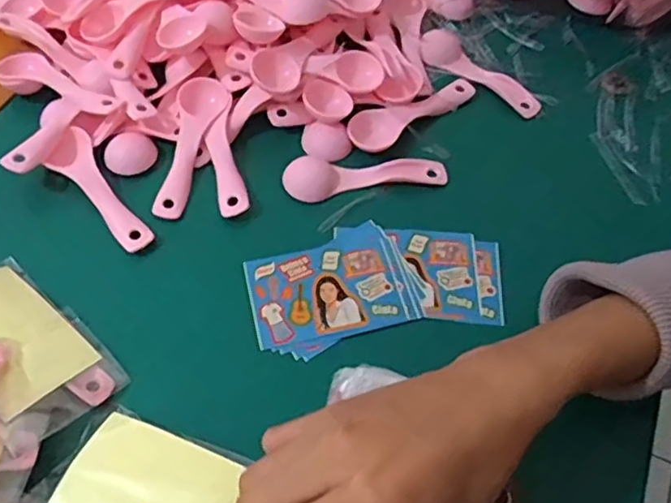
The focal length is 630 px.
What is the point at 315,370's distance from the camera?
36.4 cm

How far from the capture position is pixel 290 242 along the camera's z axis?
16.05 inches

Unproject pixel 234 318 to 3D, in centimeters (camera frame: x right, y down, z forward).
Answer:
(-6.2, 4.0, 38.0)

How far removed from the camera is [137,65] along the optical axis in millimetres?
448

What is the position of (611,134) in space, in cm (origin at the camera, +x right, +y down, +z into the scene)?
(19.7, -8.5, 46.1)

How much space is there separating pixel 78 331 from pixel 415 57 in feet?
1.06

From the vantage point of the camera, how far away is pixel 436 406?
243 mm

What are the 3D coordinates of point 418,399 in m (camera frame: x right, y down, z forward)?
(0.032, 0.058, 0.250)

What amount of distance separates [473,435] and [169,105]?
0.32 meters

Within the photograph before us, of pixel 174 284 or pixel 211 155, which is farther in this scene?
pixel 211 155

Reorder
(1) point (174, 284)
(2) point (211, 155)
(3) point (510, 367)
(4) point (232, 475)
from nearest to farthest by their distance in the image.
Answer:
(3) point (510, 367) < (4) point (232, 475) < (1) point (174, 284) < (2) point (211, 155)

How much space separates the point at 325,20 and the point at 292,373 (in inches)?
10.62

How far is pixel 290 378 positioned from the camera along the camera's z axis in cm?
36.1

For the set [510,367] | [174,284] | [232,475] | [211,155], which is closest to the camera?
[510,367]

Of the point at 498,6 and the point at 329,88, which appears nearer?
the point at 329,88

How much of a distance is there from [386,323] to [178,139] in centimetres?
19.3

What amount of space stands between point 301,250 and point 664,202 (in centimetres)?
24.4

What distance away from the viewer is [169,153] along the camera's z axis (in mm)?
433

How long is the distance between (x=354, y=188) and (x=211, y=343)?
0.472 ft

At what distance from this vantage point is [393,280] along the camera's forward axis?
396mm

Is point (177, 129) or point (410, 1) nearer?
point (177, 129)

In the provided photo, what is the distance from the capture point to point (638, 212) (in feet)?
1.42

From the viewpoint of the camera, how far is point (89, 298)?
37.6 centimetres
